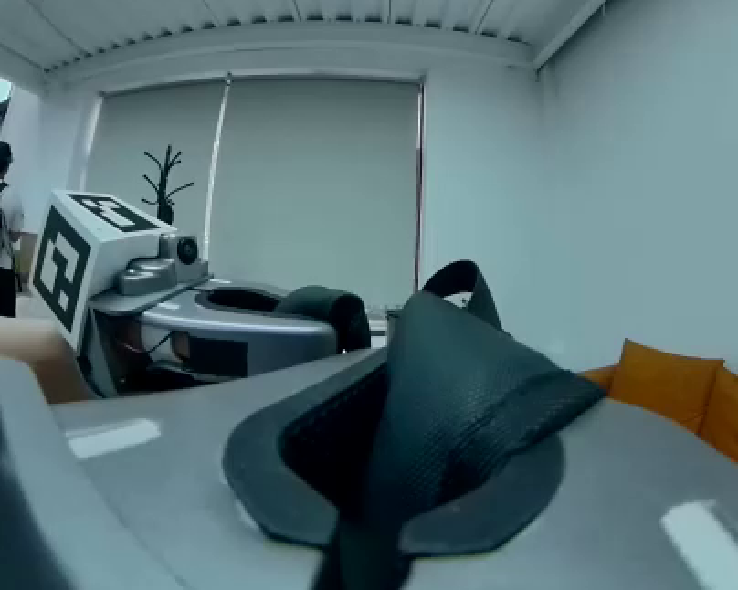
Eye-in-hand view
(1) Looking at this photo, what's the depth of the surface at <298, 212> (feet)?
Solution: ~7.0 feet.
(2) Work out whether the surface at <481, 220> or the surface at <625, 260> is the more distant one.
Solution: The surface at <481, 220>.
(3) The surface at <592, 21> — depth (feet)?
Solution: ~2.9 feet.
(4) Can you tell how far the surface at <446, 187> is from the camera (feet)?
Solution: ~6.2 feet.
(5) Give the depth of the surface at <265, 181> relative to the camera. I need it in feet.
Solution: ~6.9 feet.
(6) Give the depth of the surface at <552, 139> relative to the camera. I need it in feet.
Solution: ~5.4 feet.
